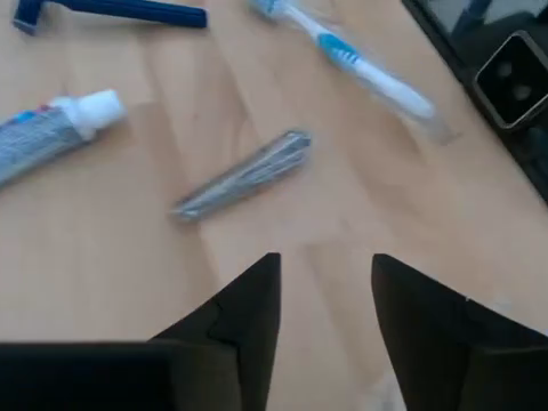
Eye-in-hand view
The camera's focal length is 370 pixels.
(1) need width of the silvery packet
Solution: ~0.018m
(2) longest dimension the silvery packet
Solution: ~0.081m
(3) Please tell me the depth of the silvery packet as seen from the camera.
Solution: ~0.197m
